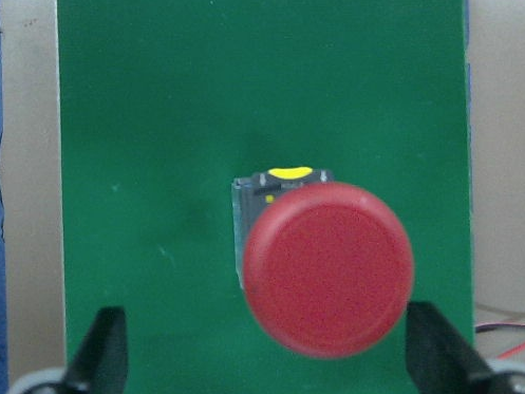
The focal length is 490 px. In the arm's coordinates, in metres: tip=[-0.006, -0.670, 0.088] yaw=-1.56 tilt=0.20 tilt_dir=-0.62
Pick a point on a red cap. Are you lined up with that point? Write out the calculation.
Red cap: pixel (327, 269)
Going straight down, the gripper lands at: (263, 318)
Error right in the picture ~ 0.014 m
Error up in the picture ~ 0.021 m
Picture right, in the arm's axes = (cos(yaw), sin(yaw)) = (cos(-1.56), sin(-1.56)) = (0.011, -1.000)
Picture up, in the arm's axes = (-sin(yaw), cos(yaw)) = (1.000, 0.011)
Move = error right * picture right + error up * picture up = 0.014 * (0.011, -1.000) + 0.021 * (1.000, 0.011) = (0.021, -0.014) m
Goal = tip + move = (-0.006, -0.670) + (0.021, -0.014) = (0.015, -0.684) m
Length of the move = sqrt(0.021**2 + (-0.014)**2) = 0.025 m
Lined up (within 0.02 m)? 0.025 >= 0.02, so no
